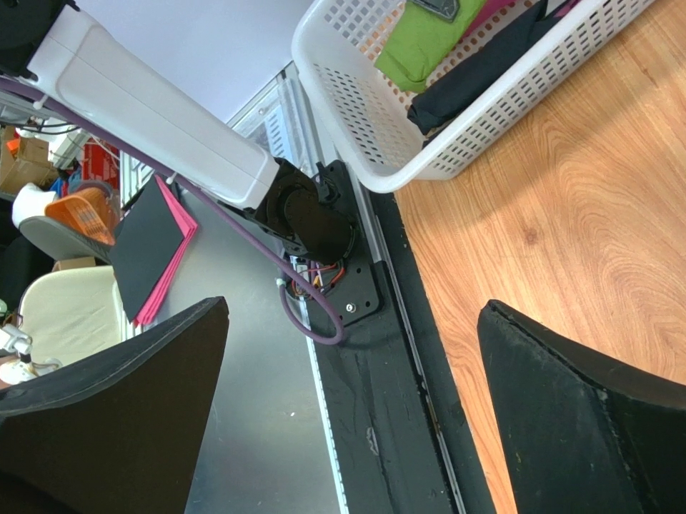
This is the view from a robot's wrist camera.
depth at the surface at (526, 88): 37.0 cm.
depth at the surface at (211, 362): 13.7 cm.
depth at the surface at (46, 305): 133.8 cm.
